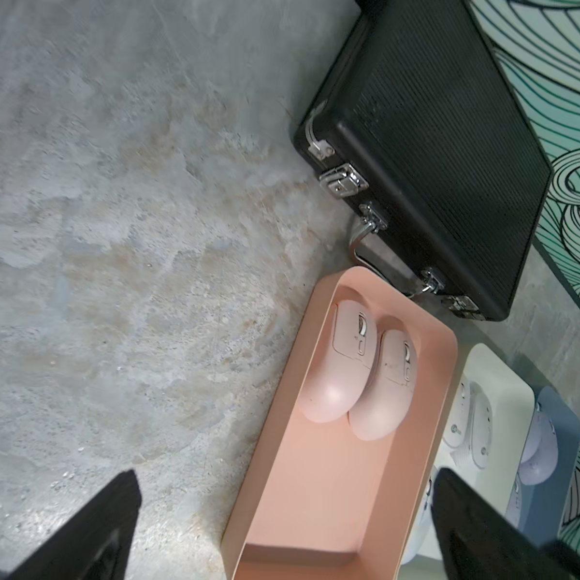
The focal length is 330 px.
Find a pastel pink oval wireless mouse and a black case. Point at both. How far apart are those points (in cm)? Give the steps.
Pastel pink oval wireless mouse: pixel (340, 369), depth ≈ 28.5 cm
Black case: pixel (414, 137), depth ≈ 27.6 cm
Difference in the image plane ≈ 19.6 cm
Depth difference = 28.5 - 27.6 = 0.9 cm
Distance = sqrt(difference in the image plane^2 + depth difference^2) = sqrt(19.6^2 + 0.9^2) = 19.6 cm
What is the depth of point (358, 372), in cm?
29.2
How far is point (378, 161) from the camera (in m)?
0.256
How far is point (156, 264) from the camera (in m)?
0.239
